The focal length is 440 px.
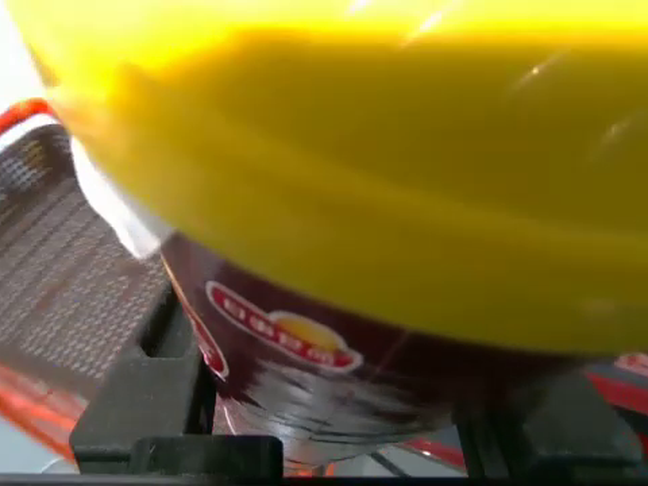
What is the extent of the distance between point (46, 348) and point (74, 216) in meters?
0.21

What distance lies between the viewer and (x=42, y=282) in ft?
1.74

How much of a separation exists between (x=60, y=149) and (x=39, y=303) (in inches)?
10.84

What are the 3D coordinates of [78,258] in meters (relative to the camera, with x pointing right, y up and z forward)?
(-0.326, -0.020, 0.558)

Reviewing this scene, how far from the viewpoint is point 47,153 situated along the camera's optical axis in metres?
0.65

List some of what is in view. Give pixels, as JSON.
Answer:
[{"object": "yellow plastic lid", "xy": [371, 215]}]

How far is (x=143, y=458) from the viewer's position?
61 millimetres

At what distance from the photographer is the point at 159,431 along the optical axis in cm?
6.6

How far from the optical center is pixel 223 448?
0.06 m

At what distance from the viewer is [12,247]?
0.56m

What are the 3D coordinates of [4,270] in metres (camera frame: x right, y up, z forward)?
(-0.417, -0.036, 0.539)

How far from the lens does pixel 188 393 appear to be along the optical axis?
0.239 ft

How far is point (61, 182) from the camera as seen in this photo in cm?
63.9

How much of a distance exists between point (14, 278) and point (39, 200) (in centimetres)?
13.9
